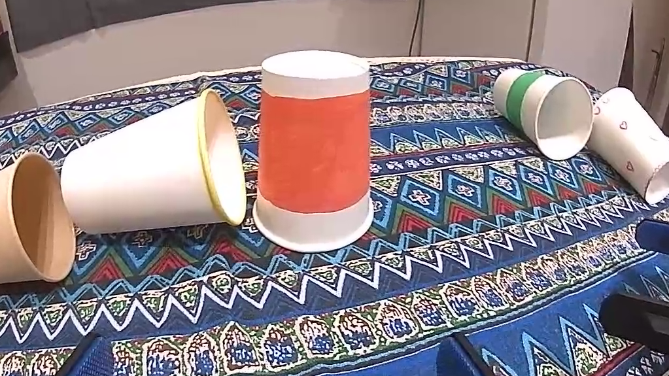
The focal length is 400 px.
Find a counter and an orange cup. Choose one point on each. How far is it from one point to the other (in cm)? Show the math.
Counter: pixel (340, 321), depth ~ 17.6 cm
Orange cup: pixel (315, 151), depth ~ 18.8 cm
Offset across the image ~ 7.9 cm
Depth offset = 18.8 - 17.6 = 1.2 cm
Distance = sqrt(offset across the image**2 + depth offset**2) = sqrt(7.9**2 + 1.2**2) = 8.0 cm
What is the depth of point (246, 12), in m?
1.001
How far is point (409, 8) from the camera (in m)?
1.103
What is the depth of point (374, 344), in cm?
16.5
